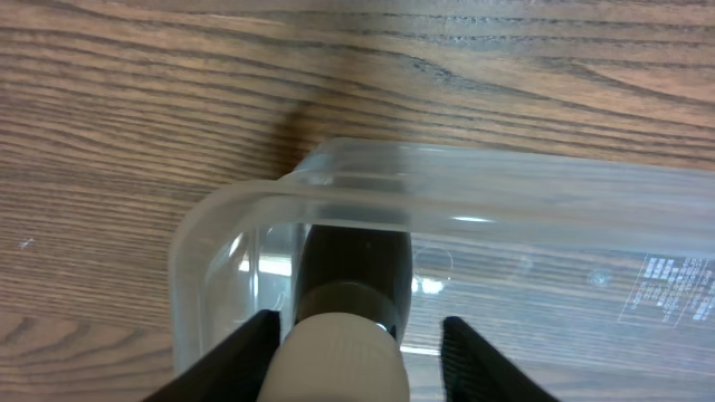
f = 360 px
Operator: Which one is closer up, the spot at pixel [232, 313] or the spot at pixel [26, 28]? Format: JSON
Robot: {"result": "spot at pixel [26, 28]"}
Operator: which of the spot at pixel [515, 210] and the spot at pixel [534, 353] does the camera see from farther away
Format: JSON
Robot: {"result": "spot at pixel [534, 353]"}
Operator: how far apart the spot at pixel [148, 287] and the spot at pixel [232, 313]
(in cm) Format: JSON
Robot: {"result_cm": 4.6}
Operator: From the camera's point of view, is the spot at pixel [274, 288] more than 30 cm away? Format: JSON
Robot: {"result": false}
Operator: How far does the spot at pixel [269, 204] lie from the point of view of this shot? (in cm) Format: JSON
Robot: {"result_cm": 17.0}
